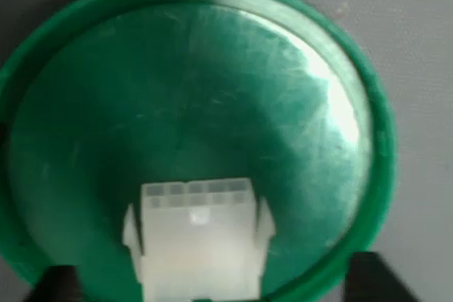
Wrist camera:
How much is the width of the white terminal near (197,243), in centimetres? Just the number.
3
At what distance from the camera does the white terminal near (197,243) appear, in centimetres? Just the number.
13
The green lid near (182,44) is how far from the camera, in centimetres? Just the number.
12
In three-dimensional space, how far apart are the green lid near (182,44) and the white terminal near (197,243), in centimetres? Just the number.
4
